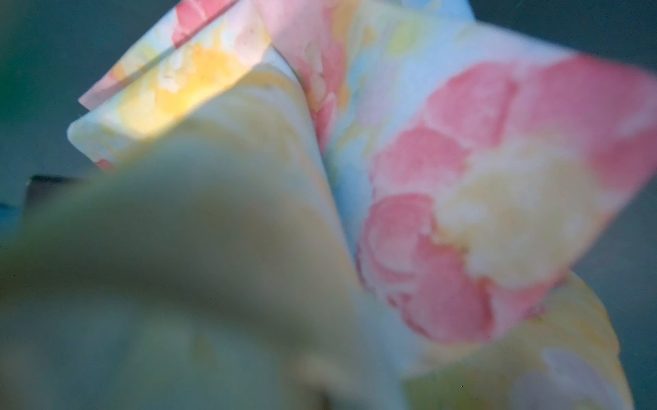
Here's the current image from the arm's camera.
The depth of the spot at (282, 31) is 97 mm.
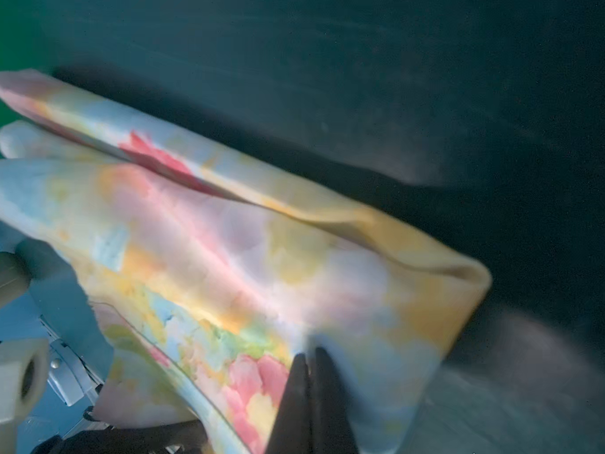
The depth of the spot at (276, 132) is 77 mm.
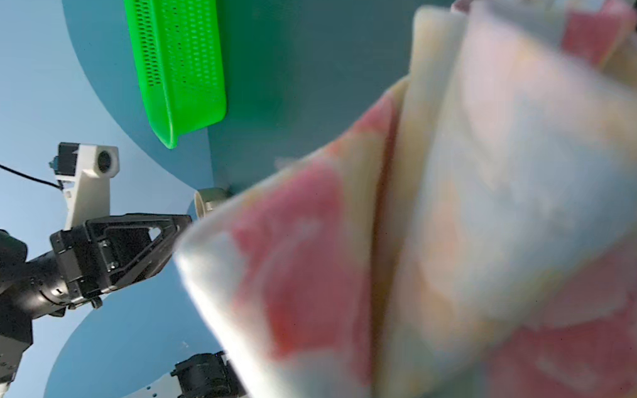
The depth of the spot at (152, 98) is 798 mm.
